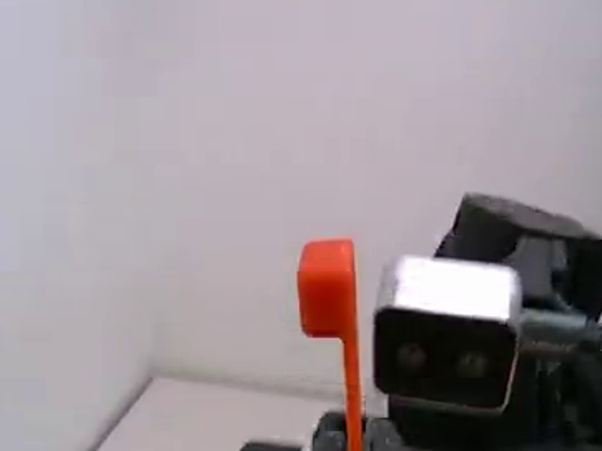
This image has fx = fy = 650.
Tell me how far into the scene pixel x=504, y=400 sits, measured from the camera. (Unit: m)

About 0.188 m.

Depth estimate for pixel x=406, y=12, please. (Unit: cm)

About 87.1 cm.

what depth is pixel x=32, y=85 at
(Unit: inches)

About 26.9 in.

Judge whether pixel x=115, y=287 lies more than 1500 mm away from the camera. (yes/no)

No.

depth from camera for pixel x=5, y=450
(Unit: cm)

About 70.0 cm.

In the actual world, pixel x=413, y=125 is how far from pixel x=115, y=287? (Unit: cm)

About 47.2 cm.

